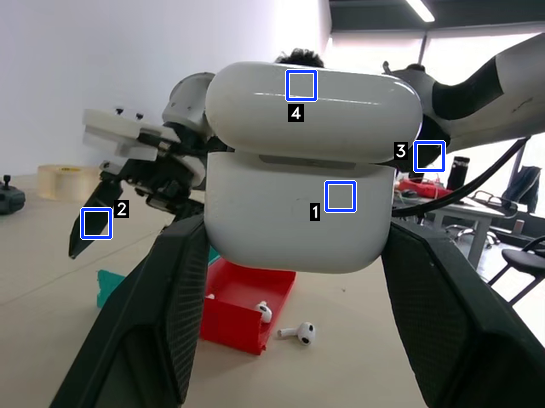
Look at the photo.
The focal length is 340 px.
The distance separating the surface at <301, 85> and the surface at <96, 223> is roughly 26.4 centimetres.
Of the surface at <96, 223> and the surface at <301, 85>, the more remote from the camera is the surface at <96, 223>.
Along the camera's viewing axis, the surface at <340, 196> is 8.7 centimetres out.
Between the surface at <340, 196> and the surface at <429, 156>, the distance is 26.4 centimetres.
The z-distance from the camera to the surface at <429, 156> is 31.3 centimetres.
